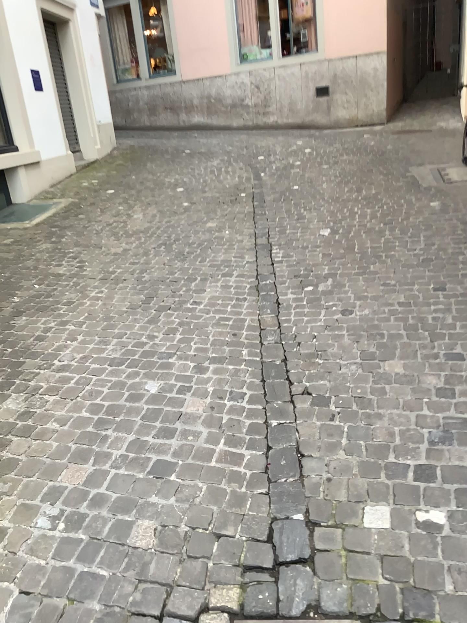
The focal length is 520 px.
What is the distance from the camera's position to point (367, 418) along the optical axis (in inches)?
88.9

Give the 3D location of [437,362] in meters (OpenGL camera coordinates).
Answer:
(1.02, -0.29, -2.56)

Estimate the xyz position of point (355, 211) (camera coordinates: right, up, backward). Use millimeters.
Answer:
(1185, 897, -4980)

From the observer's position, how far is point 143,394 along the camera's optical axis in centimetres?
259

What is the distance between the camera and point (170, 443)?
88.7 inches

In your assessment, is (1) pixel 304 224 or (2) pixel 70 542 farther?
(1) pixel 304 224

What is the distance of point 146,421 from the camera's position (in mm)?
2396

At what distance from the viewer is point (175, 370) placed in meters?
2.77

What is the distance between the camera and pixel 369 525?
1.76 meters

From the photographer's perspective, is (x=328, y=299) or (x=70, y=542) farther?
(x=328, y=299)

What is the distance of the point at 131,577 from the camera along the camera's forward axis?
1.68 meters

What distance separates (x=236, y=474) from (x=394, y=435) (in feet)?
2.20

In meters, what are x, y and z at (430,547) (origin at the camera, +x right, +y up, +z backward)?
(0.63, -0.78, -1.65)

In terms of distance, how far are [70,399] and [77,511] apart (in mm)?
750

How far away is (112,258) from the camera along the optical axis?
4492 millimetres

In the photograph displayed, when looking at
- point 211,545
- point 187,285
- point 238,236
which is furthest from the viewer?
point 238,236

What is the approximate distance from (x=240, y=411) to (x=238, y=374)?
0.31 meters

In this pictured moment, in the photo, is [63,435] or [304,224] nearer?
[63,435]

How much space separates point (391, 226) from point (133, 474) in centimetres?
328

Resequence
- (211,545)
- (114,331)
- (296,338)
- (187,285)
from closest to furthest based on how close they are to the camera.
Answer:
(211,545), (296,338), (114,331), (187,285)

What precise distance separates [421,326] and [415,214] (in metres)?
2.09

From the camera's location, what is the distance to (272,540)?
177 cm

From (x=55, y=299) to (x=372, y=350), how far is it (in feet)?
7.43
